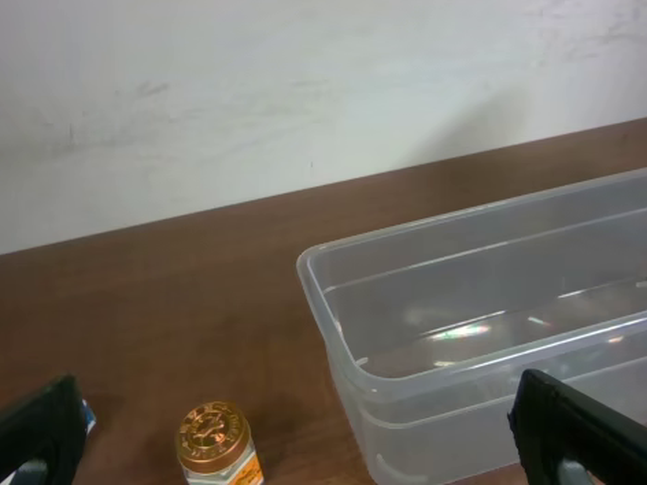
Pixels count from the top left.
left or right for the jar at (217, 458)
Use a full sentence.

The side of the gripper that the jar at (217, 458) is on is the left.

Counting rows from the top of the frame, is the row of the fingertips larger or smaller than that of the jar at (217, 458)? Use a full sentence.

The row number is smaller for the fingertips.

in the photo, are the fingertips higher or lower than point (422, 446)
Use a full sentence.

In the photo, the fingertips appear higher than point (422, 446).

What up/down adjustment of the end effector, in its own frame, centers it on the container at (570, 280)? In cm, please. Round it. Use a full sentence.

The up/down move of the end effector in its own frame that lines it up with the container at (570, 280) is 11 cm down.

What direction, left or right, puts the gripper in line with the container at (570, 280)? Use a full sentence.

To line up with the container at (570, 280), the gripper must shift right.

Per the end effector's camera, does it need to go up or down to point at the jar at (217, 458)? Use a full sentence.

In image space, the end effector points at the jar at (217, 458) after moving down.

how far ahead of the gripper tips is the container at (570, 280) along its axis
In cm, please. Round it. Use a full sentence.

The axial distance from the jaws to the container at (570, 280) is 24 cm.

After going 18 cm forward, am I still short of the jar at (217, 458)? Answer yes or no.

No

